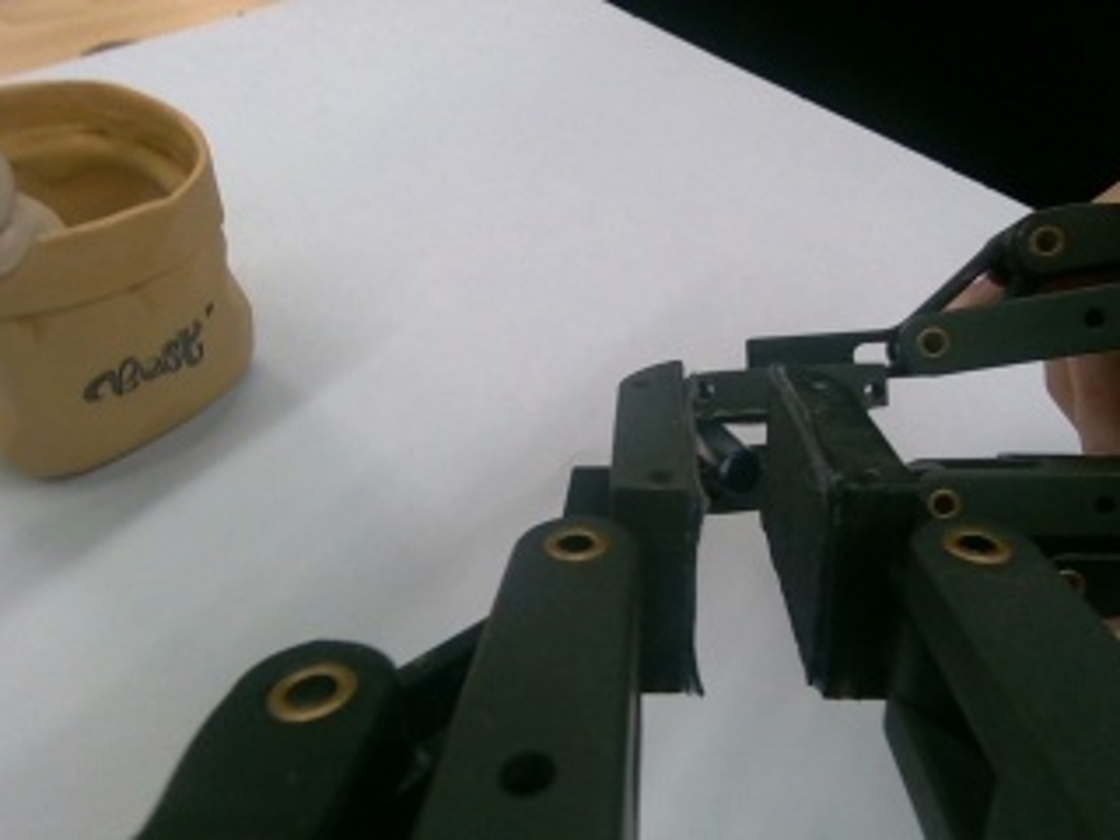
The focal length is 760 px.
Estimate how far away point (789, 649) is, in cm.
23.2
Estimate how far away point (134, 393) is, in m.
0.204
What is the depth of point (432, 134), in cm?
36.1
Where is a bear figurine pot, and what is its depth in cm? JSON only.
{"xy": [82, 341], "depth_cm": 18.5}
